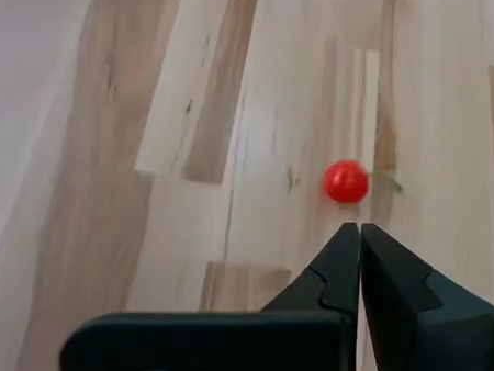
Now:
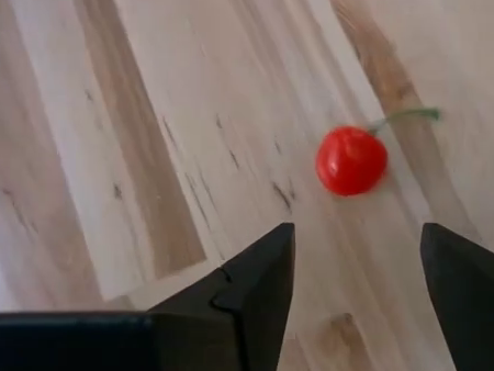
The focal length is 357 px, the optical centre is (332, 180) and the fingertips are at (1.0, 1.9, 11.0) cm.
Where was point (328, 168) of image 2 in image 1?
[332, 178]
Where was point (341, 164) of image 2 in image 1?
[342, 180]
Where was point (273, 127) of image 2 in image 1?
[307, 140]
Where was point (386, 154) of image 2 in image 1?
[367, 191]
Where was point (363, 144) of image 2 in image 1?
[359, 178]
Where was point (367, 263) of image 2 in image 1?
[317, 247]
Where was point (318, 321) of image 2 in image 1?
[270, 265]
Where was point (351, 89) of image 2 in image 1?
[362, 147]
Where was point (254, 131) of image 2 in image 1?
[294, 133]
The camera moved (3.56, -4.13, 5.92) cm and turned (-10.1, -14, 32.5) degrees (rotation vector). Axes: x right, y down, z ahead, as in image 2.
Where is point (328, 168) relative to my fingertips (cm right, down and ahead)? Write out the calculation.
In image 1: (332, 178)
Lens distortion: small
Corrected for the turn = (332, 178) rotated by (10.1, 14, -32.5) degrees = (398, 92)
Disparity in y = 92 - 168 = -76 px
Pixels from centre = 92 - 180 = -88 px
Depth = (focal length * move down - pixels from centre * move ahead) / disparity = (357 * (-4.13) - (-88) * 5.92) / (-76) = (-1474.41 - (-520.96)) / (-76) = -953.45 / (-76) = 12.5 cm
Right of the camera = (x - centre x) * depth / focal length = (328 - 332) * 12.5 / 357 = -0.1 cm
Down from the camera = (y - centre y) * depth / focal length = (168 - 180) * 12.5 / 357 = -0.4 cm
From the fingertips = (right, down, depth) - fingertips = (-0.1, -0.4, 12.5) - (1.0, 1.9, 11.0) = (-1.1, -2.3, 1.5) cm
If I closed now, would that point be between the fingertips? no
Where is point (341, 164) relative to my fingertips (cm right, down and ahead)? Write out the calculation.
In image 1: (342, 180)
Lens distortion: small
Corrected for the turn = (342, 180) rotated by (10.1, 14, -32.5) degrees = (408, 88)
Disparity in y = 88 - 164 = -76 px
Pixels from centre = 88 - 180 = -92 px
Depth = (focal length * move down - pixels from centre * move ahead) / disparity = (357 * (-4.13) - (-92) * 5.92) / (-76) = (-1474.41 - (-544.64)) / (-76) = -929.77 / (-76) = 12.2 cm
Right of the camera = (x - centre x) * depth / focal length = (341 - 332) * 12.2 / 357 = 0.3 cm
Down from the camera = (y - centre y) * depth / focal length = (164 - 180) * 12.2 / 357 = -0.5 cm
From the fingertips = (right, down, depth) - fingertips = (0.3, -0.5, 12.2) - (1.0, 1.9, 11.0) = (-0.7, -2.4, 1.2) cm
If I closed now, would that point be between the fingertips? no
